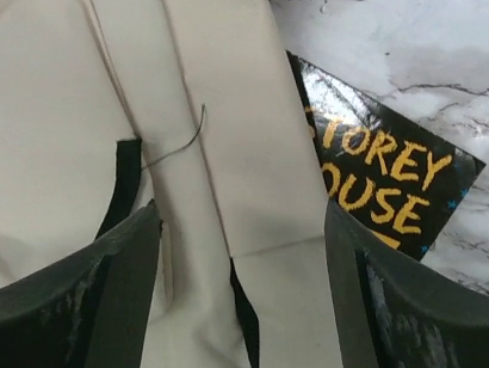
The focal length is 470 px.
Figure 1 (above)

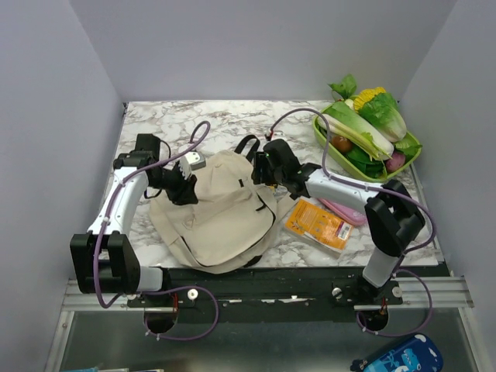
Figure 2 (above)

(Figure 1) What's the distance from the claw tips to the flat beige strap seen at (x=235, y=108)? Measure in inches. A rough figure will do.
approx. 2 inches
